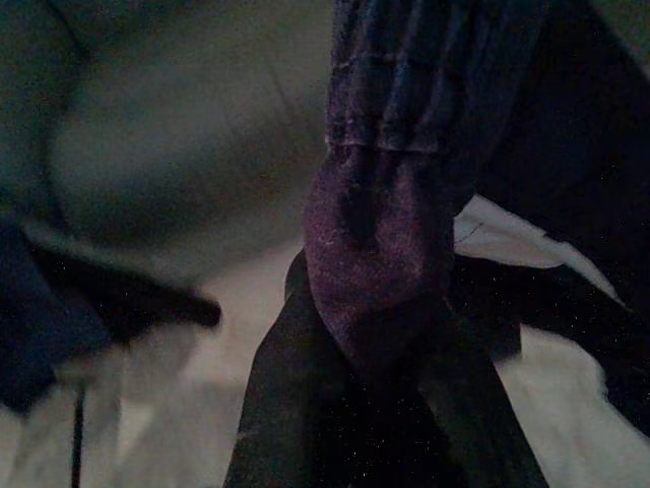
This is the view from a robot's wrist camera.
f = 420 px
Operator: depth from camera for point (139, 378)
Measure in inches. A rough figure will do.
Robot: Approximately 35 in
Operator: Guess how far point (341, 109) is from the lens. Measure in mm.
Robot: Approximately 63 mm
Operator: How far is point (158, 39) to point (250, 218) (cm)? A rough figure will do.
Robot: Approximately 45 cm
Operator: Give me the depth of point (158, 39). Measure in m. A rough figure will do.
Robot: Approximately 0.81 m
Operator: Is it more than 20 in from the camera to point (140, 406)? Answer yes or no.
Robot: Yes
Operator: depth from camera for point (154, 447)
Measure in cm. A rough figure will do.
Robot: Approximately 81 cm
